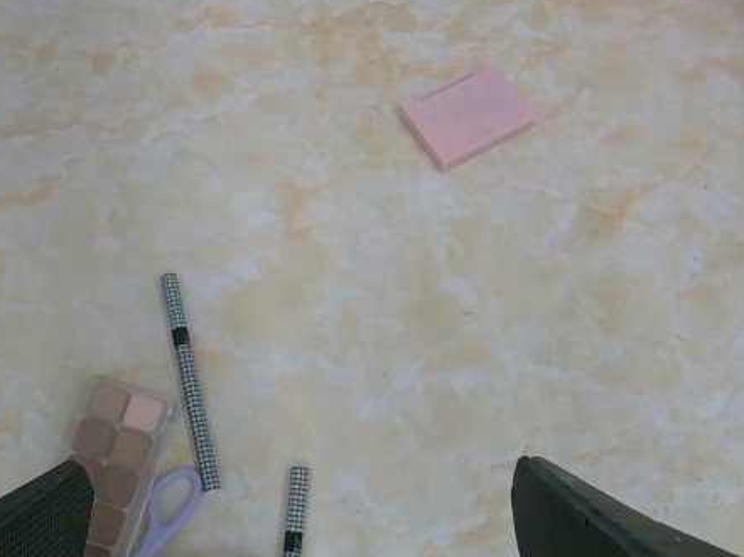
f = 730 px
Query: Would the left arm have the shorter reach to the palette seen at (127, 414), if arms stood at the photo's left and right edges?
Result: yes
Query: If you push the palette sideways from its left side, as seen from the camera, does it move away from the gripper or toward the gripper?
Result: toward the gripper
